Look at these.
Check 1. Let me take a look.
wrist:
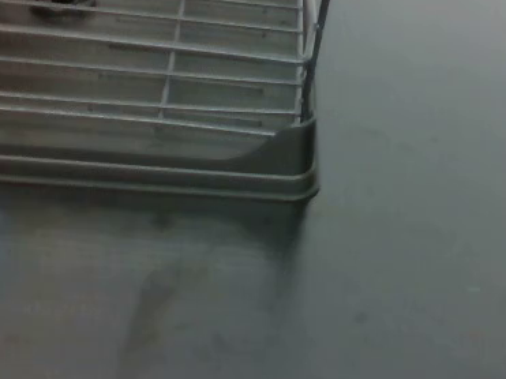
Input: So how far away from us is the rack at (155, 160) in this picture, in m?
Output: 0.437
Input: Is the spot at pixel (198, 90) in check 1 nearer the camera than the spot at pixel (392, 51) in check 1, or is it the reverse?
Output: spot at pixel (198, 90) in check 1
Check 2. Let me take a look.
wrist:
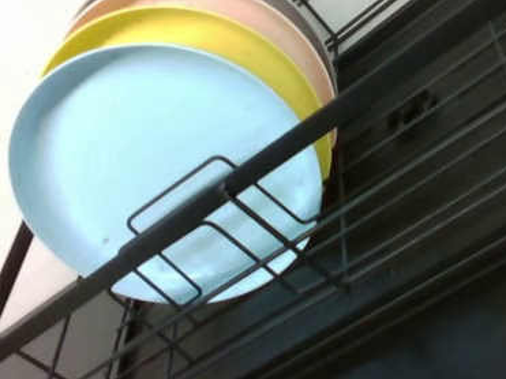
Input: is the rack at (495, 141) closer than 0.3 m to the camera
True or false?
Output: false
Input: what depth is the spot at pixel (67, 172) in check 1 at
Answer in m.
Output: 0.428
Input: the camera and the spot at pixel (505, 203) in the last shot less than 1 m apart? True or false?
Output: true
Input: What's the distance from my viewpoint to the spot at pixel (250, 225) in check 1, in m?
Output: 0.415
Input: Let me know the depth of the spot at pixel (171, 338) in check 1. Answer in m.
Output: 0.357
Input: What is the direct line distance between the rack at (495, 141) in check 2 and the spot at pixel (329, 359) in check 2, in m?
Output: 0.166
